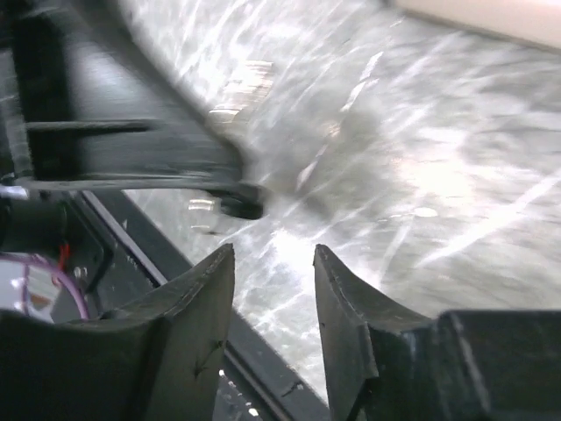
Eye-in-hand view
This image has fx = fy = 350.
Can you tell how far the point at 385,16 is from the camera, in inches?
It's 9.4 inches away.
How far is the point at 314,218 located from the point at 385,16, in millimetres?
Close to 150 millimetres.
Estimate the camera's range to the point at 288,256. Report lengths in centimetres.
It's 24.7 centimetres away.
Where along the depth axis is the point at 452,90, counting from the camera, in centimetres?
20.7 centimetres.
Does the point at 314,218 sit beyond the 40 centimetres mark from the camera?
nope
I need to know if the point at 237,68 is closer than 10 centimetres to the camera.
nope
